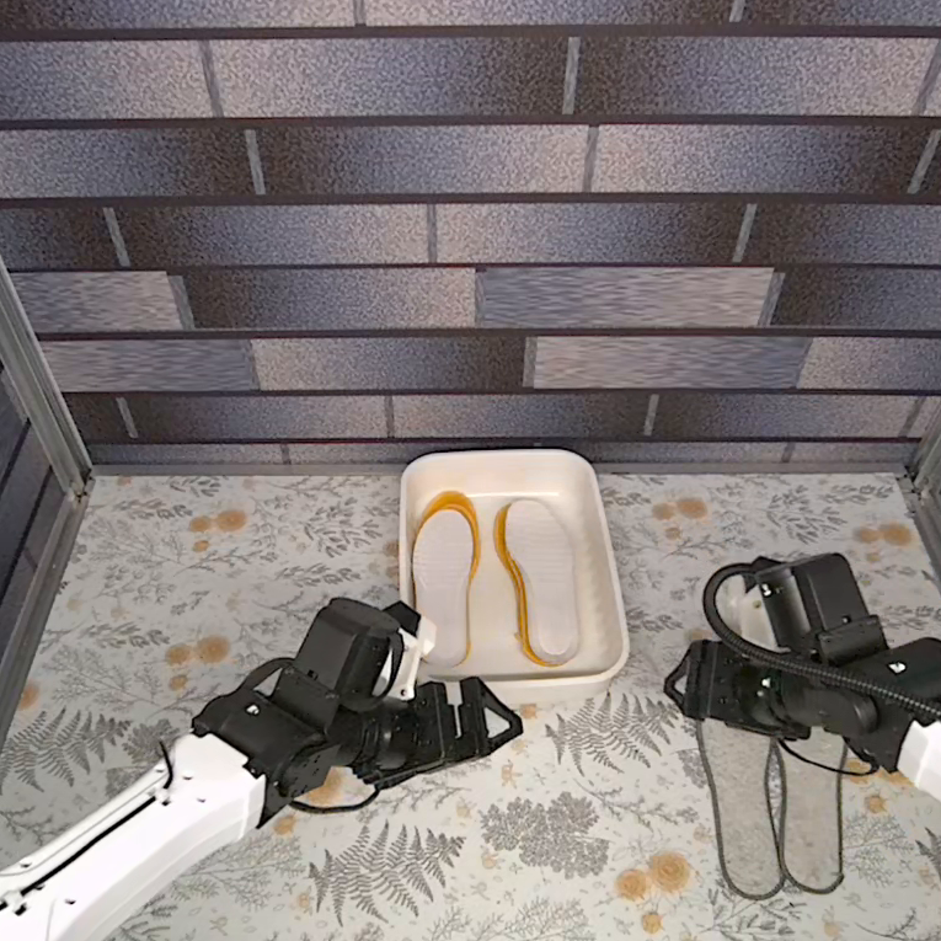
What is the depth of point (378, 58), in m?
0.868
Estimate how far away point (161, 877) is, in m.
0.515
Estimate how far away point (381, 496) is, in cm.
121.1
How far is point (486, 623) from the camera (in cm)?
106.9
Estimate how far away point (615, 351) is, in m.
1.134
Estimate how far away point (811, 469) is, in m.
1.246
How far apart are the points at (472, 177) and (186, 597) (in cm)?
59.6
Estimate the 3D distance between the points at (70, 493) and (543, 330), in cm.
70.4
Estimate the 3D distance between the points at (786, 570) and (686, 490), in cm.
58.0
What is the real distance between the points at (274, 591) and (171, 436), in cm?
29.8
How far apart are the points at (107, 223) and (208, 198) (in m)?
0.120
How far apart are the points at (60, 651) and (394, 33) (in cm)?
76.0
